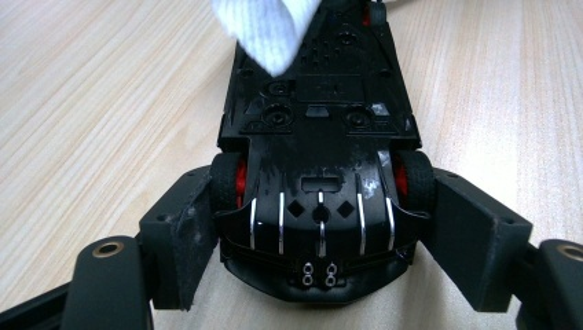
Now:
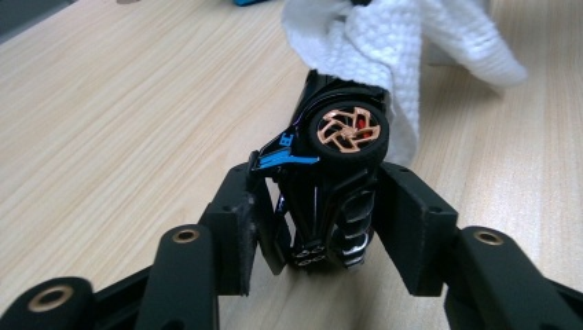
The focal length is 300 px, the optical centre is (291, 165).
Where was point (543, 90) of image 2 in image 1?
[519, 25]
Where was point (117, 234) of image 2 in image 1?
[77, 226]
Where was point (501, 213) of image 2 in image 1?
[477, 162]
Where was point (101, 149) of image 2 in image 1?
[51, 137]
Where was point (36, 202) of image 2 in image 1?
out of view
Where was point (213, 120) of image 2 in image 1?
[171, 93]
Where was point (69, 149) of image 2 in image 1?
[16, 140]
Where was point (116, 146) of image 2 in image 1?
[67, 132]
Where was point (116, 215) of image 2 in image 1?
[74, 206]
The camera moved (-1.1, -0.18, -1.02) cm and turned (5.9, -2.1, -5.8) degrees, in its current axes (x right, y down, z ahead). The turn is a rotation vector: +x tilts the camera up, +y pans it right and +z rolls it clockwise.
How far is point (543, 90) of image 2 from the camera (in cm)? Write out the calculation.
Match in image 1: (519, 25)
Lens distortion: small
Corrected for the turn = (519, 25) rotated by (-5.9, 2.1, 5.8) degrees = (539, 81)
Shift in y = 81 - 90 = -9 px, too small to triangulate
Depth by eye ≈ 16.6 cm
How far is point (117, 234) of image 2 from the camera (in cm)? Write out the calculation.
Match in image 1: (77, 226)
Lens distortion: small
Corrected for the turn = (77, 226) rotated by (-5.9, 2.1, 5.8) degrees = (82, 235)
Shift in x = 82 - 117 = -35 px
Pixels from centre = 82 - 291 = -209 px
Depth = (focal length · move right - pixels from centre · move ahead) / shift = (300 · (-1.1) - (-209) · (-1.02)) / (-35) = (-330 - 213.18) / (-35) = -543.18 / (-35) = 15.5 cm
